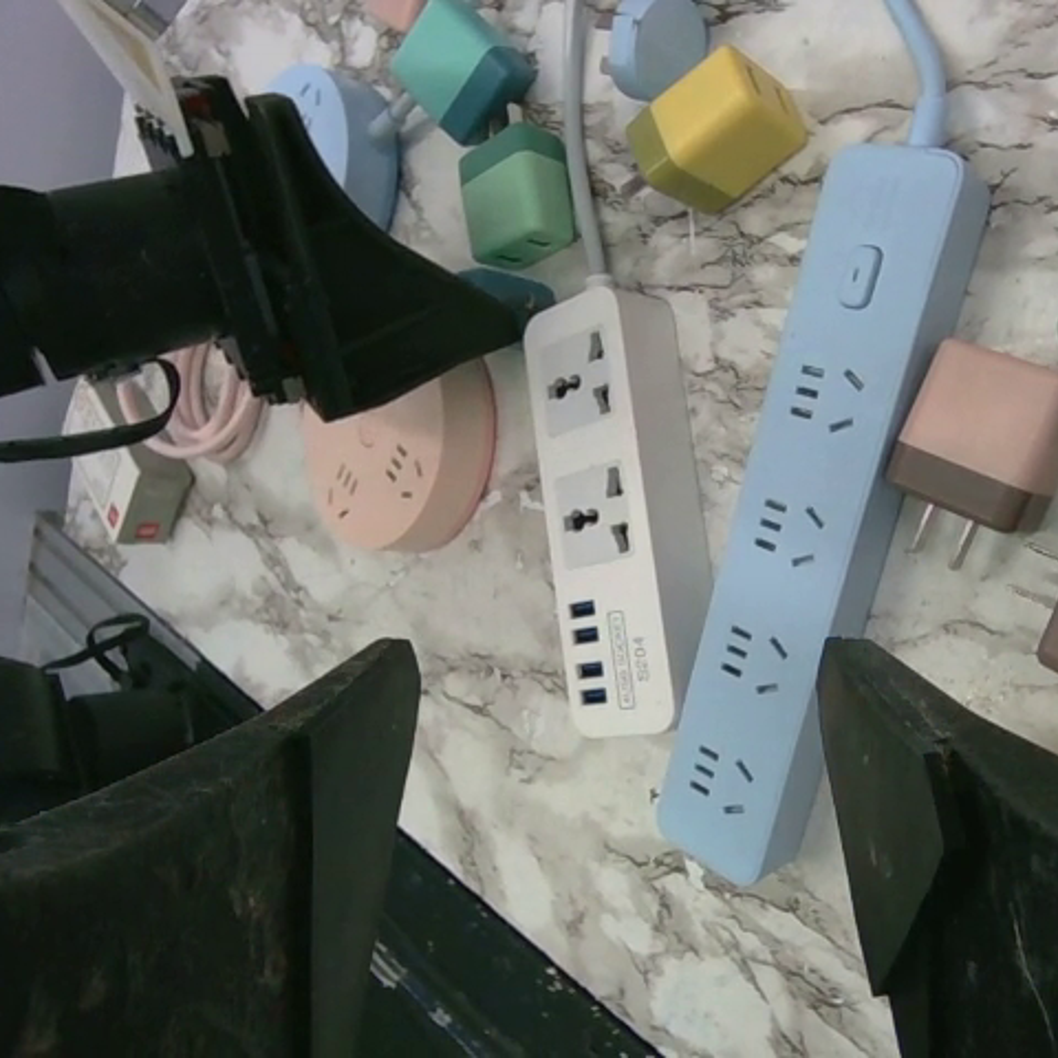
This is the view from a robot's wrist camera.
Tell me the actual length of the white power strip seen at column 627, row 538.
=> ~0.157 m
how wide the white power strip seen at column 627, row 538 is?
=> ~0.056 m
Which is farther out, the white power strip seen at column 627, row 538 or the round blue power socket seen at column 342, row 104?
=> the round blue power socket
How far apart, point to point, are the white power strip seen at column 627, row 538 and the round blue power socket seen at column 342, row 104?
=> ~0.271 m
